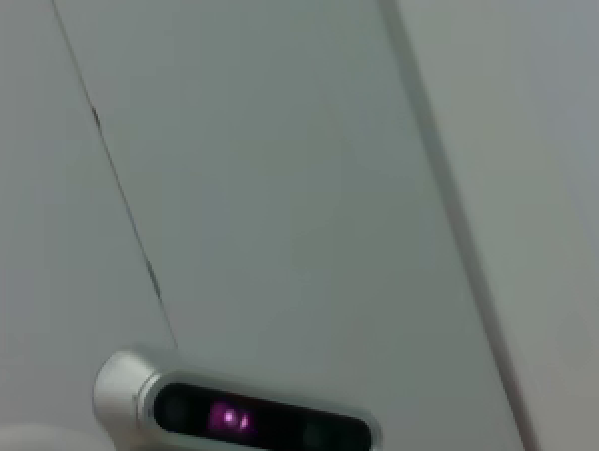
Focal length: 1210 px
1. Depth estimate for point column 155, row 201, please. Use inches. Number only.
54.1
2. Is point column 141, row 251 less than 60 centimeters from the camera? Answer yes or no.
no
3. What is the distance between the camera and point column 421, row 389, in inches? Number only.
55.0
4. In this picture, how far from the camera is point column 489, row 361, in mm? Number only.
1401
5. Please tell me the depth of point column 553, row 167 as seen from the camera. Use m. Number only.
0.988
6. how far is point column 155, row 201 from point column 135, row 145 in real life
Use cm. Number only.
6.7
